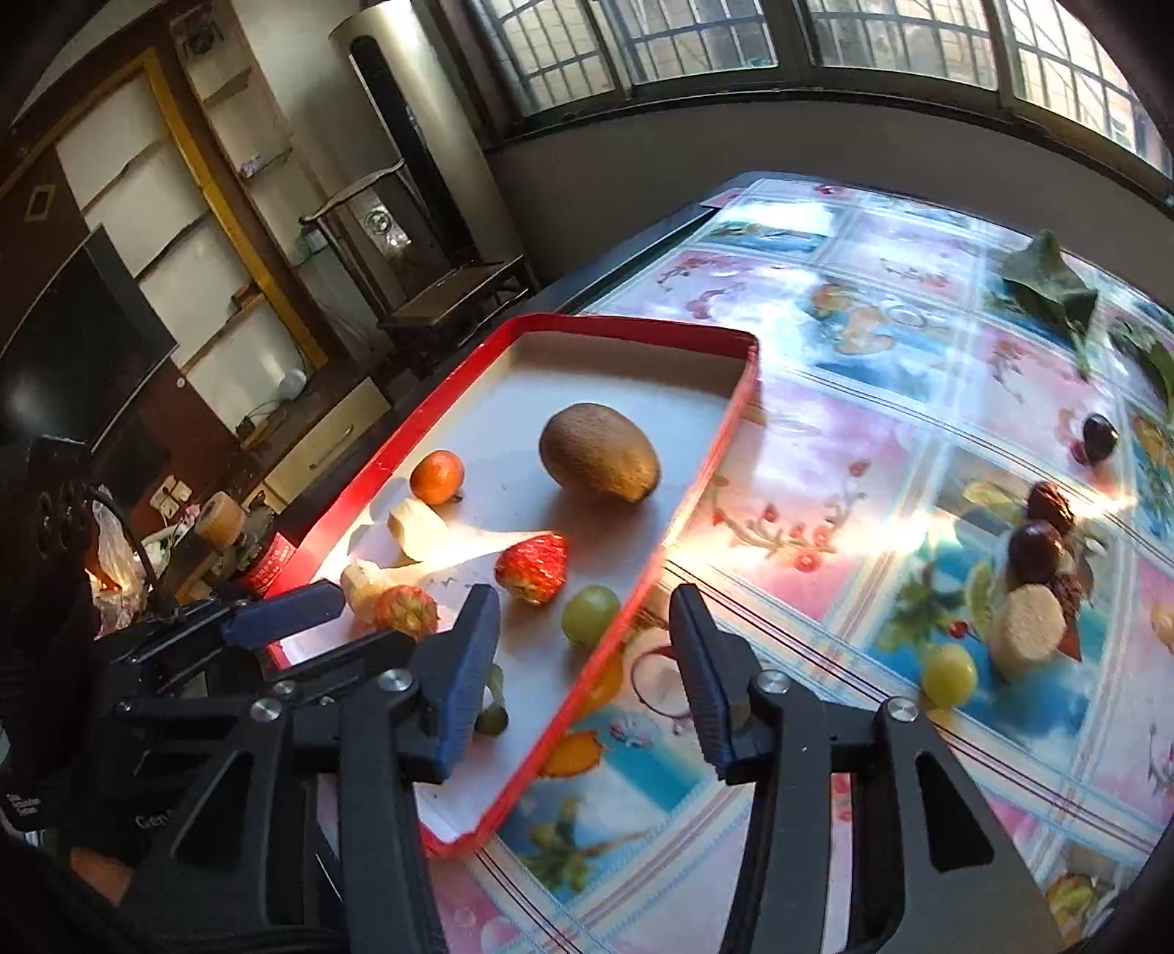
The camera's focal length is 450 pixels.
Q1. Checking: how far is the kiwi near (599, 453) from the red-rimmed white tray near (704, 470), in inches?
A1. about 1.8 in

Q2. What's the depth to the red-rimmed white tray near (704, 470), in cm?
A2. about 18.1 cm

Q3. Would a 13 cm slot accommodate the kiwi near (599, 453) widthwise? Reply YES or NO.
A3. YES

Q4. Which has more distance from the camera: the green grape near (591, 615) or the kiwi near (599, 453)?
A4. the kiwi

